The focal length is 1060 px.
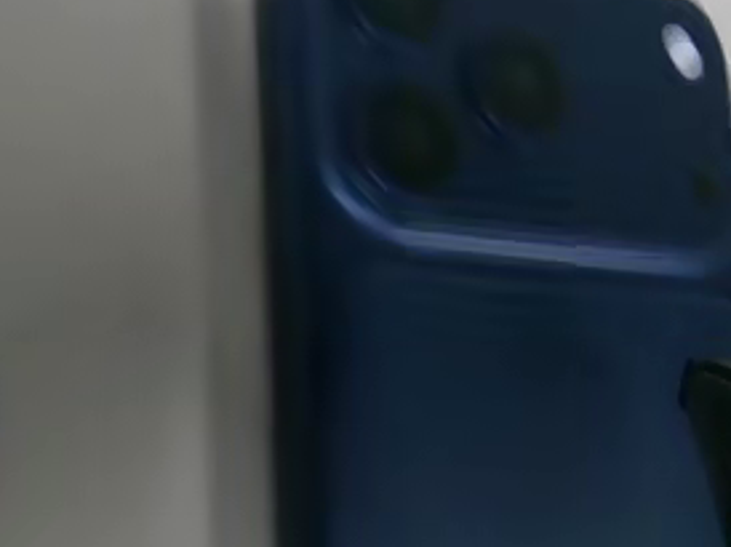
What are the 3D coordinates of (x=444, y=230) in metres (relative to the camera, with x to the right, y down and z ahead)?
(0.009, -0.005, 0.124)

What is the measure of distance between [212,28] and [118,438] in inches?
1.93

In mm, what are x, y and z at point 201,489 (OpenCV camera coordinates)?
(-17, 23, 109)

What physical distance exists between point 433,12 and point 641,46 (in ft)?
0.111

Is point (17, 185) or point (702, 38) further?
point (702, 38)

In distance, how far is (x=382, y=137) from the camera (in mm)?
123

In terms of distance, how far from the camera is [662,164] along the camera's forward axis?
146 mm

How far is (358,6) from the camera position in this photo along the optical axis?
0.126 meters

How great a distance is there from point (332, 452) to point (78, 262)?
33 millimetres

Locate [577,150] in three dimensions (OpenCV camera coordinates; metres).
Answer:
(0.027, -0.016, 0.138)

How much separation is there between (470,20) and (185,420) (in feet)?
0.203

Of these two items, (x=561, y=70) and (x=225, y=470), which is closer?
(x=225, y=470)

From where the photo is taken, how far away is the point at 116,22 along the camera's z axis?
115 millimetres

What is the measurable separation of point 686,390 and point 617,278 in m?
0.034

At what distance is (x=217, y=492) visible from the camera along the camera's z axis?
110mm

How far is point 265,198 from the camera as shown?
0.397ft

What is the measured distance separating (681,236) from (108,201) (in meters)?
0.077

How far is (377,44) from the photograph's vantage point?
0.126 meters

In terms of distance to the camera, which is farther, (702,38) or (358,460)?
(702,38)

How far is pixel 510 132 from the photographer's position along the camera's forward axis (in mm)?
133

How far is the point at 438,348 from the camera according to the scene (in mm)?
121
